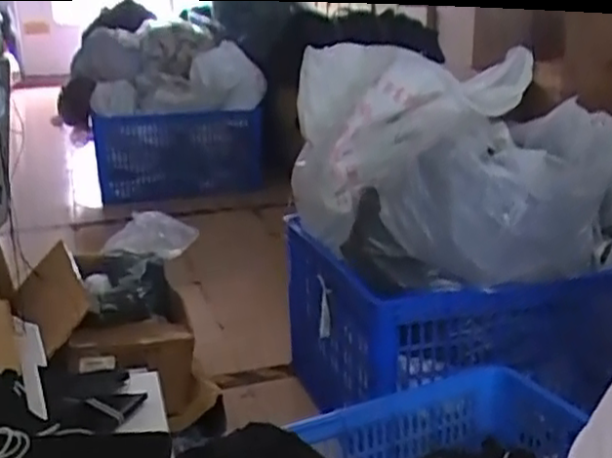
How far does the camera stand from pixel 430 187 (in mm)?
1477

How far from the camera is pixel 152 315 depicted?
177.6 cm

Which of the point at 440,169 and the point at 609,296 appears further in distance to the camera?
the point at 609,296

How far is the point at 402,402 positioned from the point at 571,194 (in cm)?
72.4

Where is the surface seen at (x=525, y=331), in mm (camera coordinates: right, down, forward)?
(522, 245, 1689)

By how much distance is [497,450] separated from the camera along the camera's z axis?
1.072 m

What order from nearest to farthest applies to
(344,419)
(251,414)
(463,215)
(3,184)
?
(3,184), (344,419), (463,215), (251,414)

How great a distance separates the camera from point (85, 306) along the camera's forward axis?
4.848 ft

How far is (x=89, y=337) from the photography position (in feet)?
5.136

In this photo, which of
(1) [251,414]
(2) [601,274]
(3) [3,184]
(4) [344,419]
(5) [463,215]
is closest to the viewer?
(3) [3,184]

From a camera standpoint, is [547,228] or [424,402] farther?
[547,228]

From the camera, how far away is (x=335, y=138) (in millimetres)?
1845

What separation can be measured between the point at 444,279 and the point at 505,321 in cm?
23.6

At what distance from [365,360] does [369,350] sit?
30 millimetres

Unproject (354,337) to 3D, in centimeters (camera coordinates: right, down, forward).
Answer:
(12.0, 26.8, 175.3)

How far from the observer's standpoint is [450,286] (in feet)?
5.043

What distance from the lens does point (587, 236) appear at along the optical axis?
1.598 metres

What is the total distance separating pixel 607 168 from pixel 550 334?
423 millimetres

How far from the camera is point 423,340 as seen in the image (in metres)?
1.599

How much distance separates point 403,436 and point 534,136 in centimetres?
97.5

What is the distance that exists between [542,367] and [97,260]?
3.730ft

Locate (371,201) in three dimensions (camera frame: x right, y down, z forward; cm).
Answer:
(16.4, -7.0, 178.6)

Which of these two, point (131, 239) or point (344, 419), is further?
point (131, 239)
